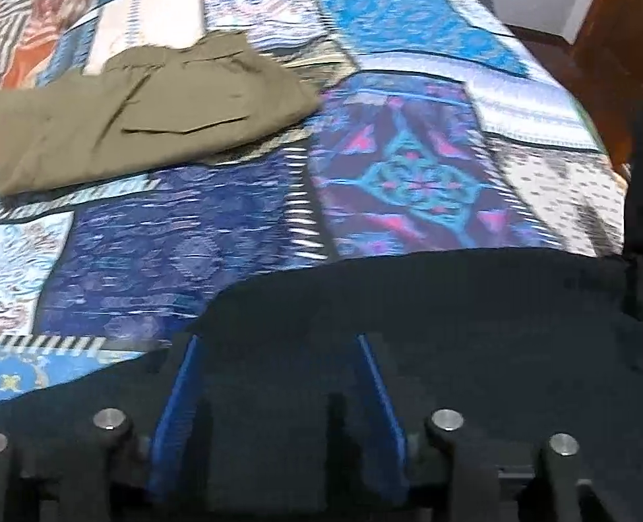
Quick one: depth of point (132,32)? It's about 44.9 centimeters away.
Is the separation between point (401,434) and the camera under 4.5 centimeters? Nope.
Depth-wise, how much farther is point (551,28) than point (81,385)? Close to 165.0 centimeters.
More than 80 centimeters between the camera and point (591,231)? Nope.
